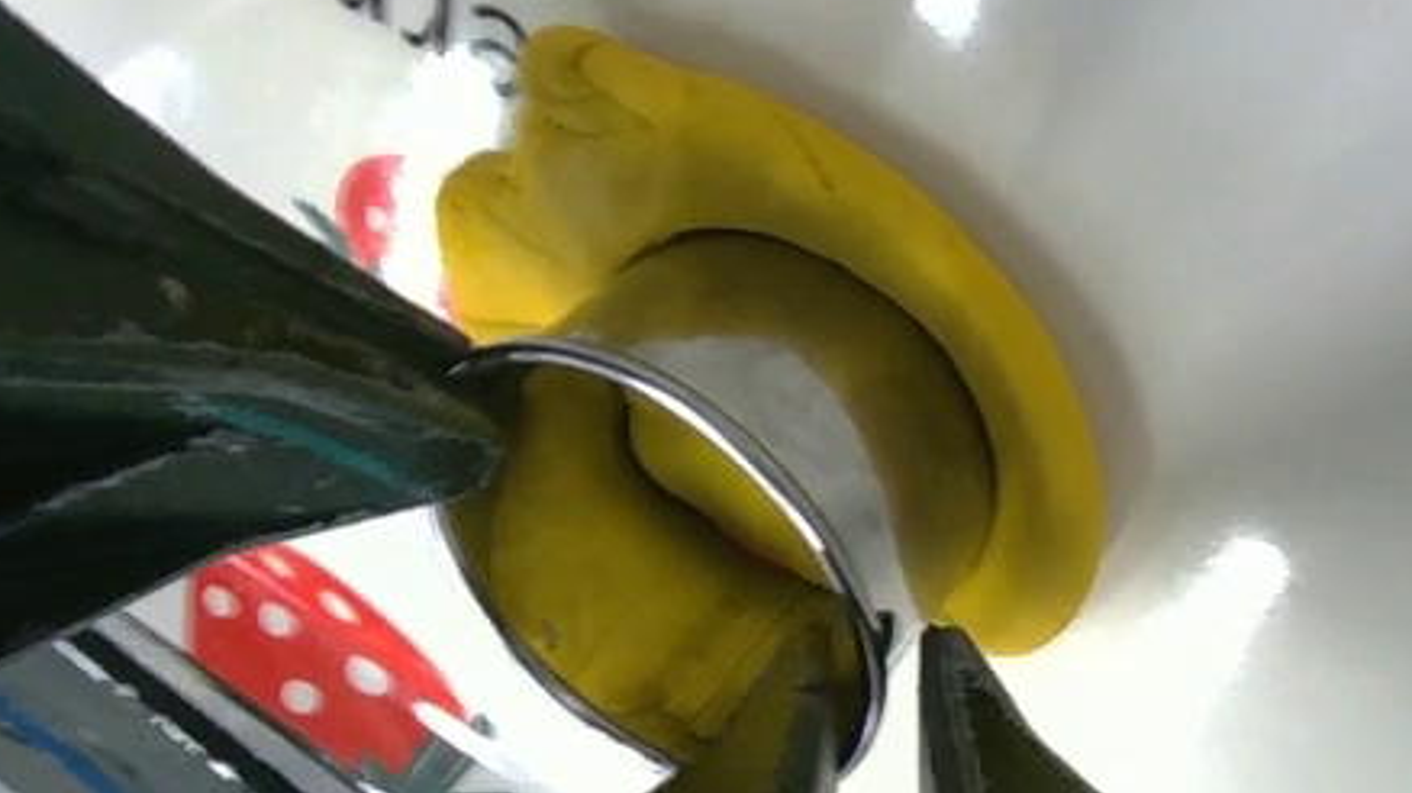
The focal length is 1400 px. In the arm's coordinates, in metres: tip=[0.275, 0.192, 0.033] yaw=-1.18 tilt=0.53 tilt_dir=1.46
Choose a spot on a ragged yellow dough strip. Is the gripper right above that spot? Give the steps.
Ragged yellow dough strip: at (659, 153)
Where the gripper would land: (954, 563)
Error right in the image ≈ -0.035 m
Error up in the image ≈ 0.044 m
Image right, in the arm's axes = (cos(yaw), sin(yaw)) = (cos(-1.18), sin(-1.18)) = (0.381, -0.925)
Image up, in the arm's axes = (-sin(yaw), cos(yaw)) = (0.925, 0.381)
Move = error right × image right + error up × image up = -0.035 × (0.381, -0.925) + 0.044 × (0.925, 0.381) = (0.027, 0.049) m
Target = tip + move = (0.275, 0.192) + (0.027, 0.049) = (0.302, 0.241) m
Distance to move = √(0.027² + 0.049²) = 0.056 m
Lined up (within 0.02 m)? 0.056 ≥ 0.02, so no
